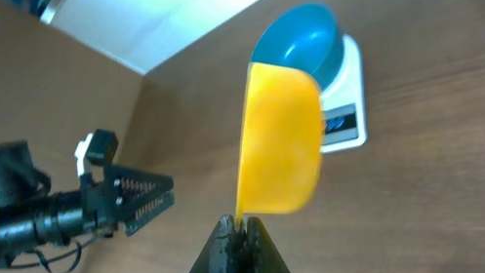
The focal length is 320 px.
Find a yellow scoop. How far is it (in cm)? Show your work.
Pixel: (282, 118)
Edges: (275, 213), (287, 68)
Size in pixels = sqrt((287 - 275)^2 + (213 - 68)^2) = 145 px
Actual size: about 4.7 cm
Distance = focal length * actual size / size in pixels = 320 * 4.7 / 145 = 10.4 cm
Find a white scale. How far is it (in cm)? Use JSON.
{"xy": [343, 94], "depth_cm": 48.9}
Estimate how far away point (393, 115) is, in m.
0.441
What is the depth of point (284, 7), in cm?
75.6
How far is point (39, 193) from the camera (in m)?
0.367
